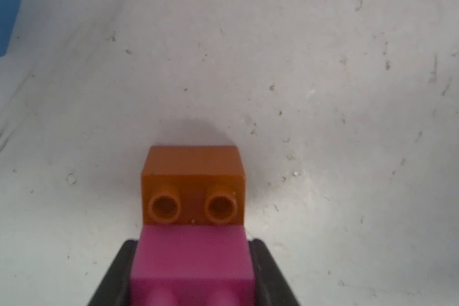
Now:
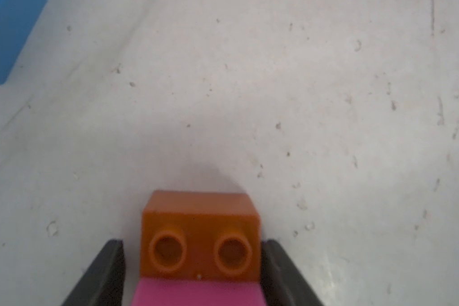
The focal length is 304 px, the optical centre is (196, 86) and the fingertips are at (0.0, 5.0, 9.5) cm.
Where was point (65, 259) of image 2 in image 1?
[85, 202]
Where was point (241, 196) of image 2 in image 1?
[234, 150]
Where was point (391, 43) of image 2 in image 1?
[395, 1]
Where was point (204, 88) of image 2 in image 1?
[199, 54]
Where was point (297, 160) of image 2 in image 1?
[288, 118]
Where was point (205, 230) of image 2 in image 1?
[197, 186]
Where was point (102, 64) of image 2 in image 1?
[97, 33]
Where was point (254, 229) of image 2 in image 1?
[241, 186]
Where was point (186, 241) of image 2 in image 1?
[180, 198]
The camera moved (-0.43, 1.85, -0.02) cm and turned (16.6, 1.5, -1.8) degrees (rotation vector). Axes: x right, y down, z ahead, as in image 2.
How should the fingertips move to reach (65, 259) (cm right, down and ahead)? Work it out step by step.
In image 1: (85, 202)
Lens distortion: small
With the camera's turn undone = (85, 202) rotated by (-16.6, -1.5, 1.8) degrees = (49, 317)
Disparity in y = 317 − 259 = 58 px
Pixels from centre = 317 − 86 = 231 px
Depth = (focal length × move down − pixels from centre × move ahead) ÷ disparity = (304 × 1.85 − 231 × (-0.02)) ÷ 58 = (562.4 − (-4.62)) ÷ 58 = 567.02 ÷ 58 = 9.8 cm
Right of the camera ≈ -4.2 cm
Down from the camera ≈ 5.2 cm
From the fingertips = (right, down, depth) − fingertips = (-4.2, 5.2, 9.8) − (0.0, 5.0, 9.5) = (-4.2, 0.2, 0.3) cm
Would the fingertips close on that exact spot? maybe
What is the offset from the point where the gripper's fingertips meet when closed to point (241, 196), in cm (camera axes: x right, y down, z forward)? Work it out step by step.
In image 1: (234, 150)
Lens distortion: small
With the camera's turn undone = (234, 150) rotated by (-16.6, -1.5, 1.8) degrees = (226, 252)
Disparity in y = 252 − 196 = 56 px
Pixels from centre = 252 − 86 = 166 px
Depth = (focal length × move down − pixels from centre × move ahead) ÷ disparity = (304 × 1.85 − 166 × (-0.02)) ÷ 56 = (562.4 − (-3.32)) ÷ 56 = 565.72 ÷ 56 = 10.1 cm
Right of the camera ≈ 1.5 cm
Down from the camera ≈ 3.4 cm
From the fingertips = (right, down, depth) − fingertips = (1.5, 3.4, 10.1) − (0.0, 5.0, 9.5) = (1.5, -1.6, 0.6) cm
Would the fingertips close on that exact spot? maybe
